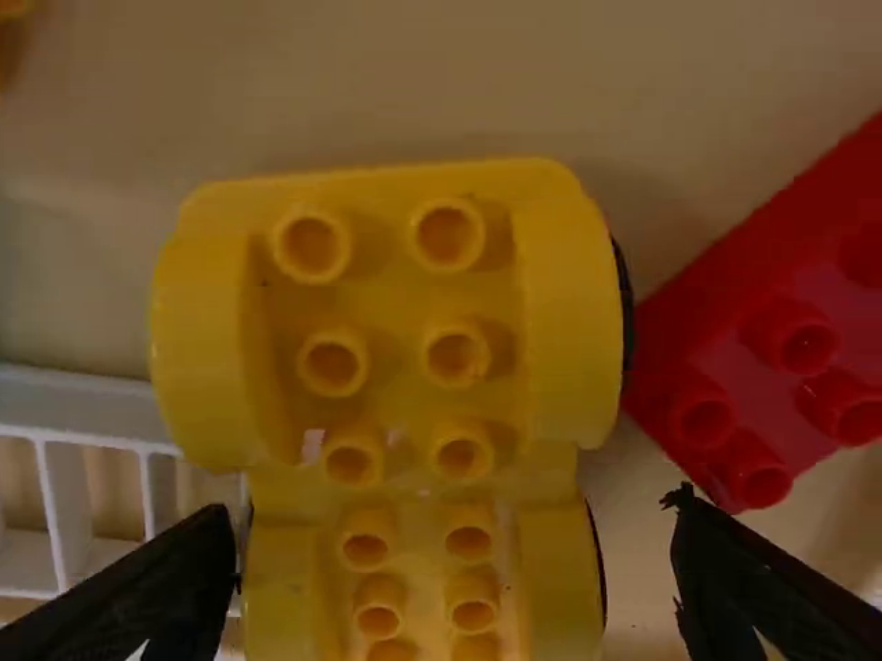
sideways and up-down TCP shift to the red studded block at (784, 338) - Right by 45 mm; up by 41 mm
lens-to-red studded block at (784, 338) distance - 72 mm
